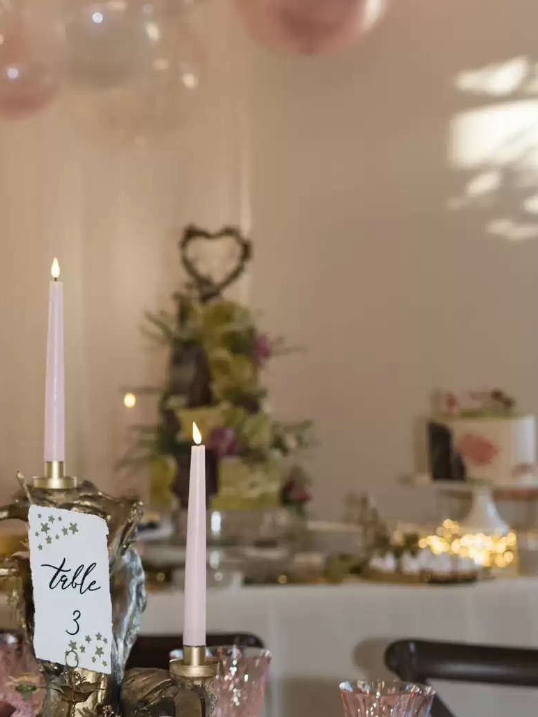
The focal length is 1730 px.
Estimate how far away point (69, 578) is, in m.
1.671
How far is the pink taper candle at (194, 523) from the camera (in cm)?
161.0
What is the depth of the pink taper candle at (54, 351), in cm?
166.1
